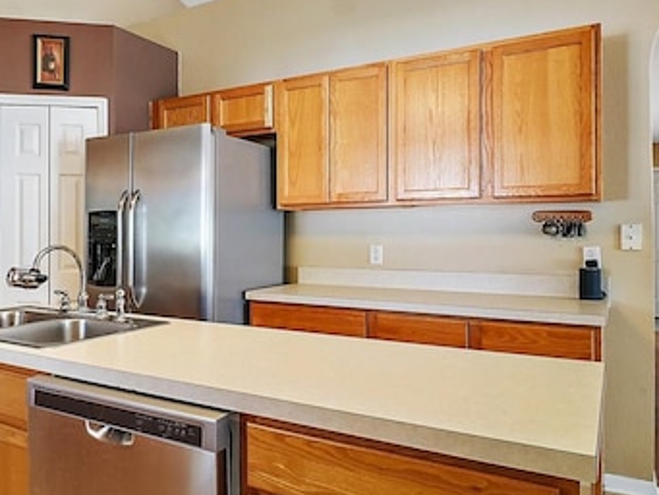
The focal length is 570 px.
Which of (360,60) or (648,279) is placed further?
(360,60)

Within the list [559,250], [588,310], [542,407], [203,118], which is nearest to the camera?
[542,407]

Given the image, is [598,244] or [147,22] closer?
[598,244]

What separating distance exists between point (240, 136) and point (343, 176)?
80 cm

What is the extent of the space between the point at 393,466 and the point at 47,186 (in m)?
3.20

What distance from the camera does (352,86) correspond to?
3207 mm

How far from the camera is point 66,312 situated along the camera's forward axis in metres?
1.98

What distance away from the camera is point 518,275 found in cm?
316

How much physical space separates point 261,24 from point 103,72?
3.66 feet

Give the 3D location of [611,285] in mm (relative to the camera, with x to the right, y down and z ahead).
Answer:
(1320, 179, 2990)

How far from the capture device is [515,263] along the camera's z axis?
3.18 m

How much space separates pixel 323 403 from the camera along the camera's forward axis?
1.11 meters

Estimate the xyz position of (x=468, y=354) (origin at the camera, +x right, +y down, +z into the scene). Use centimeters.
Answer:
(35, 28, 157)

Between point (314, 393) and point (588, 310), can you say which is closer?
point (314, 393)

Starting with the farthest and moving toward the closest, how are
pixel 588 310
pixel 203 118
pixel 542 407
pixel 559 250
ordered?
pixel 203 118, pixel 559 250, pixel 588 310, pixel 542 407

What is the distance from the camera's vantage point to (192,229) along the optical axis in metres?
2.95

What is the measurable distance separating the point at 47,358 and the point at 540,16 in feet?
9.48

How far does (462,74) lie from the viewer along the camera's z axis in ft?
9.72

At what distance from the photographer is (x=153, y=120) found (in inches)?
152

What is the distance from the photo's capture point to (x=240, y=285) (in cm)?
317

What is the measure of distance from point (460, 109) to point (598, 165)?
66cm

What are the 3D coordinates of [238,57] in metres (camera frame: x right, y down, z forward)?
(-0.65, -1.33, 3.95)

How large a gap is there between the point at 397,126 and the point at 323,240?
91 centimetres
